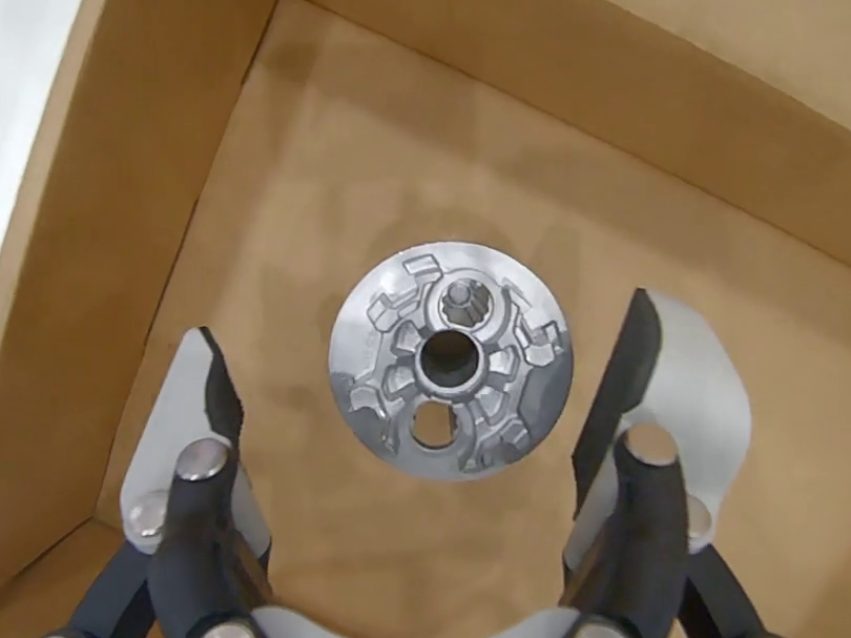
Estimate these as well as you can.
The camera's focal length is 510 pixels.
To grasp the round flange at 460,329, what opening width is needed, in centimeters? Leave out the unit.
5.4
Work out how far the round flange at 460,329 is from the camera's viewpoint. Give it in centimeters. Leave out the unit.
11.1
